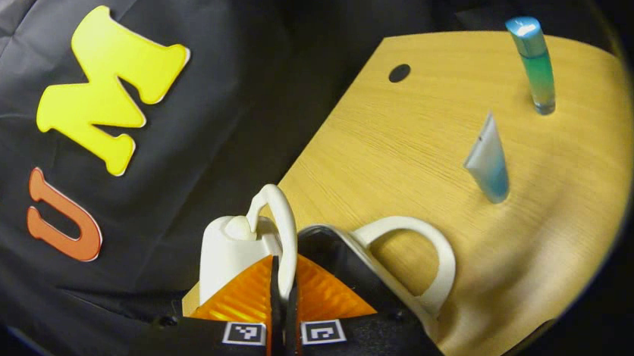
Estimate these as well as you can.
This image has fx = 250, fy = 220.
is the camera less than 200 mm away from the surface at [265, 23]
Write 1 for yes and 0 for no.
0
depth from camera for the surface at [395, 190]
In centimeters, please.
32.7 cm
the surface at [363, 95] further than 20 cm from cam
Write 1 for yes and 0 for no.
1
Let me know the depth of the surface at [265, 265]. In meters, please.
0.124 m
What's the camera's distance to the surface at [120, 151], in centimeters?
37.6 cm
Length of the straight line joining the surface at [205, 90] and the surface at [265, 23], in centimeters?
19.7 cm
